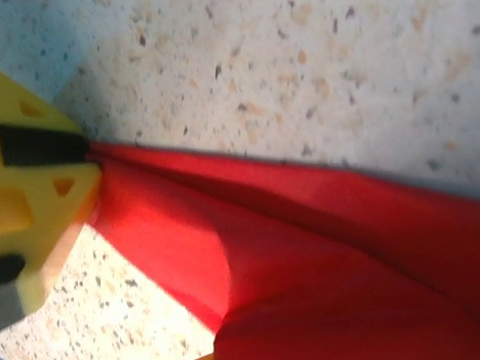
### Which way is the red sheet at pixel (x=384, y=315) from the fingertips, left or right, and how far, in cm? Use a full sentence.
In the left-right direction, the red sheet at pixel (x=384, y=315) is displaced from the claw by 1.7 cm to the right.

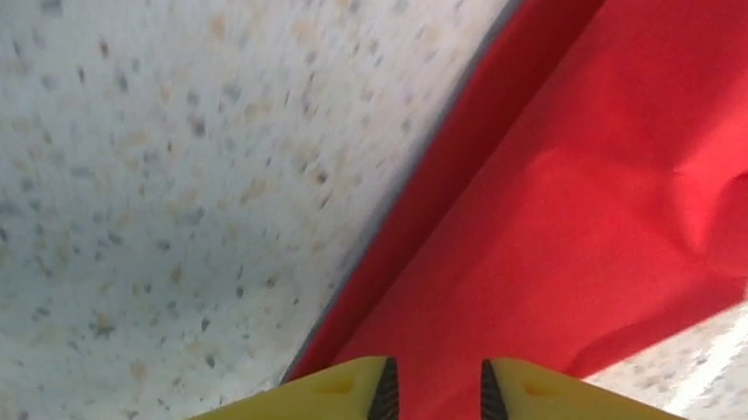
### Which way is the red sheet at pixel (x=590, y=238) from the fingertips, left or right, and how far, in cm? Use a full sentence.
In the left-right direction, the red sheet at pixel (x=590, y=238) is displaced from the claw by 3.6 cm to the right.

